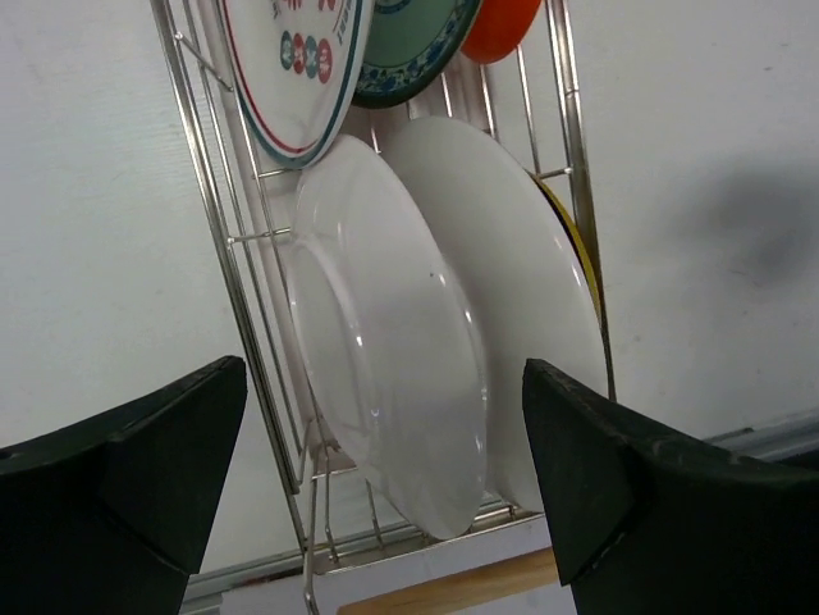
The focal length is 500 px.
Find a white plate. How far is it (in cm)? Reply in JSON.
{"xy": [385, 329], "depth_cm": 18.7}
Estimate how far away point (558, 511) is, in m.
0.11
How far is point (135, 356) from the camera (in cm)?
36.4
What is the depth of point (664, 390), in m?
0.43
